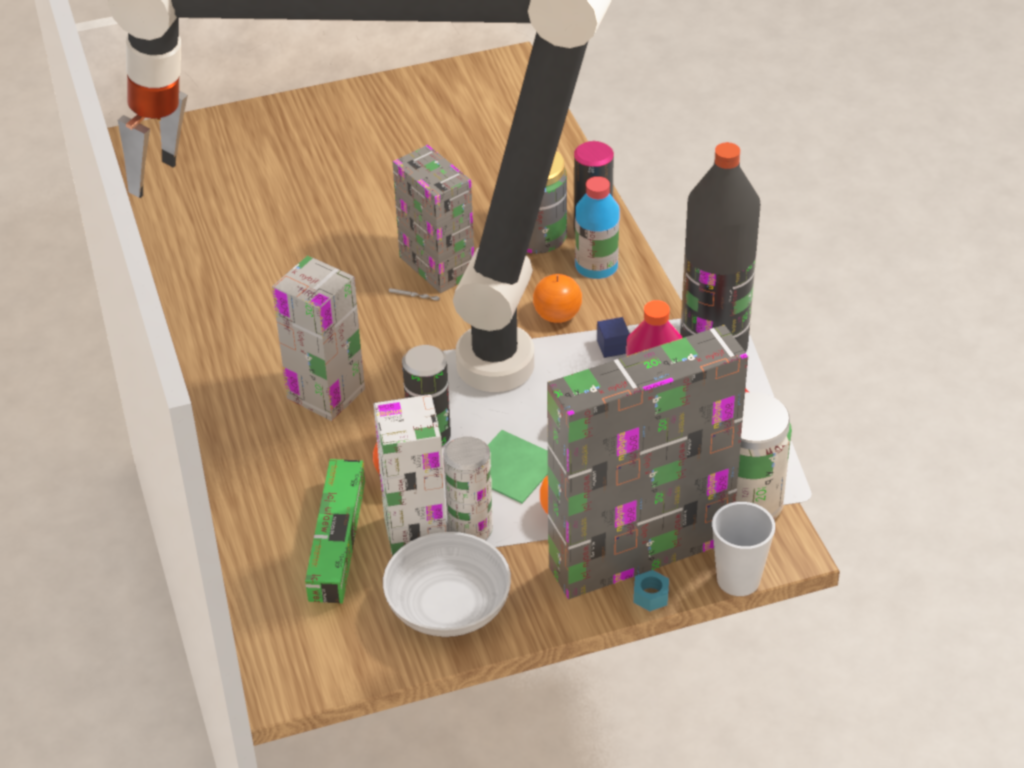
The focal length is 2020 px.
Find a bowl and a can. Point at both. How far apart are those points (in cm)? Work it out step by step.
Bowl: pixel (447, 583), depth ≈ 230.2 cm
Can: pixel (468, 487), depth ≈ 227.3 cm
Offset in the image plane ≈ 11.4 cm
Depth offset = 230.2 - 227.3 = 2.9 cm
Total distance = √(offset in the image plane² + depth offset²) = √(11.4² + 2.9²) = 11.8 cm
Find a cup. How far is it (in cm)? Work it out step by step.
Pixel: (741, 546)
Edge pixels: (743, 502), (743, 595)
Size in the image = 595 - 502 = 93 px
Actual size ≈ 10.6 cm
Depth = focal length × actual size / size in the image = 2020 × 10.6 / 93 = 230.2 cm
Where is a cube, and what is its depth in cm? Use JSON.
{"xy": [612, 337], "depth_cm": 254.5}
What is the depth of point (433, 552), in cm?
231.1
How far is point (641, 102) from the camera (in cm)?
412.2
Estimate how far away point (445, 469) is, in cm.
227.5
